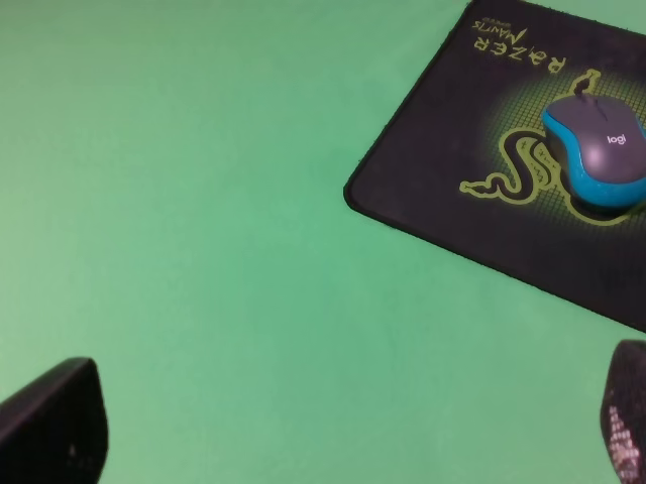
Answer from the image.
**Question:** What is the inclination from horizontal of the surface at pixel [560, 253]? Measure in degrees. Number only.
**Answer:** 2

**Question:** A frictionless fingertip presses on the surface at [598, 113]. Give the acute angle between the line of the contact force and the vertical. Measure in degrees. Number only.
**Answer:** 17

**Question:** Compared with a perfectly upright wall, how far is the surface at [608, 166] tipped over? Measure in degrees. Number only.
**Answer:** 60

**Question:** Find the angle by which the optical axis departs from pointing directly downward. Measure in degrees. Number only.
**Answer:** 32

